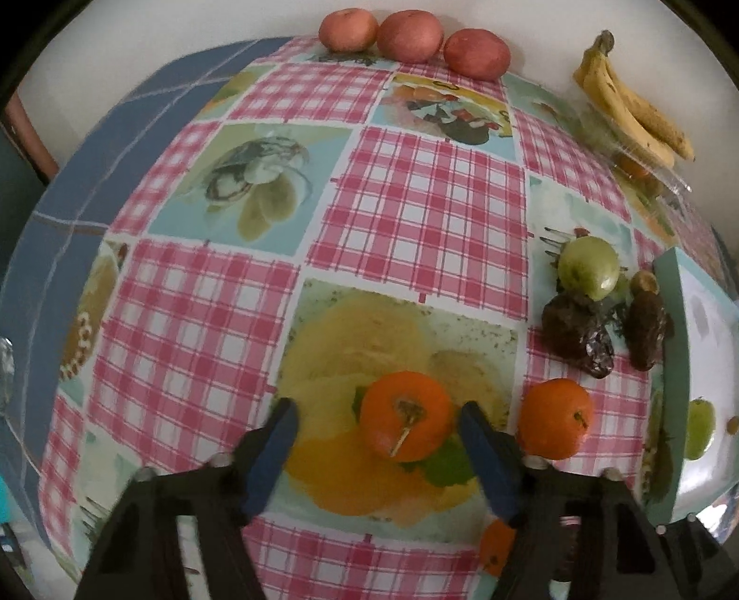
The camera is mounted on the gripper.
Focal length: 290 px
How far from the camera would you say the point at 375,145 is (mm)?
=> About 179 mm
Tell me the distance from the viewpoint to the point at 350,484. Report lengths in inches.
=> About 4.2 in
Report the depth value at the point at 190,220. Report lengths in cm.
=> About 15.3 cm
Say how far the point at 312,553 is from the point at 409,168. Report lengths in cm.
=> About 22.2 cm
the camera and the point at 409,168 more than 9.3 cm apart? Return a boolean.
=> True
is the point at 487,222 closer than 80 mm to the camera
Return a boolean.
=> False
